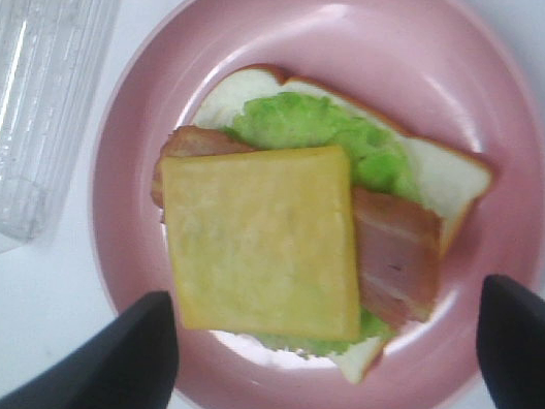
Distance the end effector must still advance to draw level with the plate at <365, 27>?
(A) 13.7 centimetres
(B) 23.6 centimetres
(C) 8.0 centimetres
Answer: A
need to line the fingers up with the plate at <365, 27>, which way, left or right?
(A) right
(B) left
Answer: A
